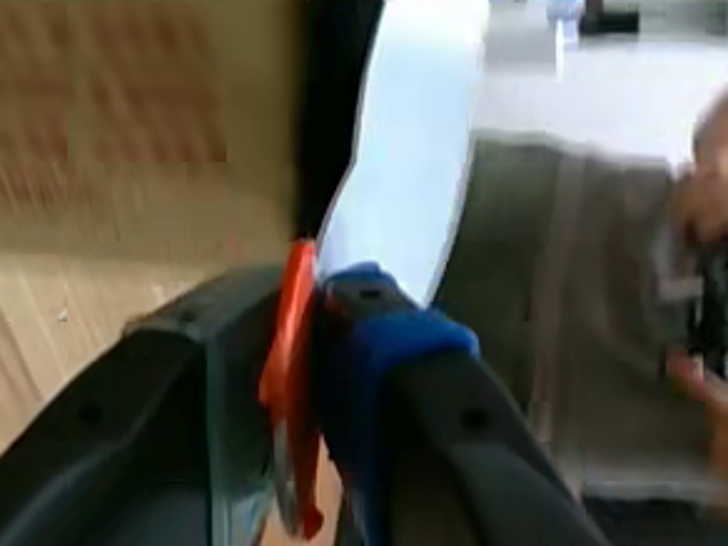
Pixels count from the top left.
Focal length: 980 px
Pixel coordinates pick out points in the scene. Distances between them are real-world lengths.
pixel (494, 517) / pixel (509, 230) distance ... 0.929 meters
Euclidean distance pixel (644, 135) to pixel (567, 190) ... 1.544 meters
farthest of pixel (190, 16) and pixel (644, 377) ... Pixel (644, 377)
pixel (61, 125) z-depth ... 0.149 meters
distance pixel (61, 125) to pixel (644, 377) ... 0.853 meters
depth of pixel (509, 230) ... 0.991 meters
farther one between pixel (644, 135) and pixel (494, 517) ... Pixel (644, 135)
